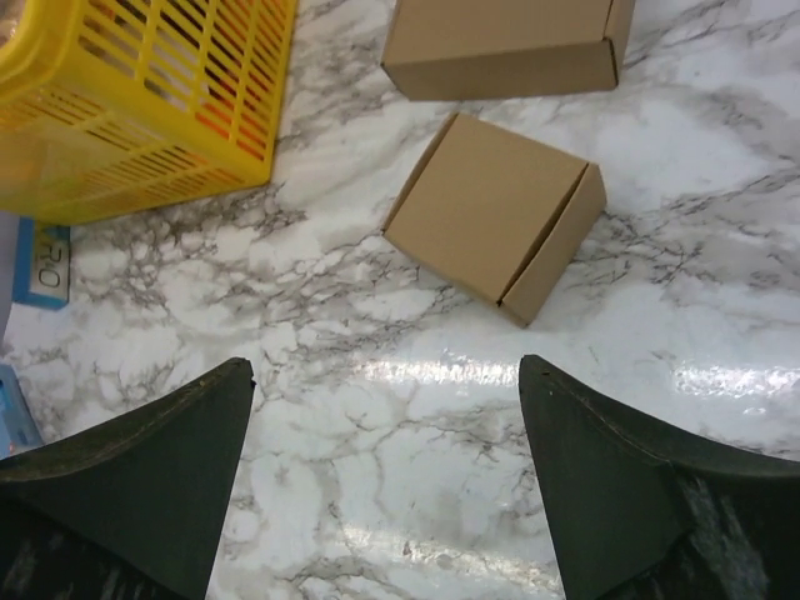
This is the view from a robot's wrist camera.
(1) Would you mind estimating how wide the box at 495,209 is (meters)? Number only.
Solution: 0.125
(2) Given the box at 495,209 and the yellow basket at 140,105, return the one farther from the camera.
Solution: yellow basket
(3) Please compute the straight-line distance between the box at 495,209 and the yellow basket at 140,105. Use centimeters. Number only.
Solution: 27.5
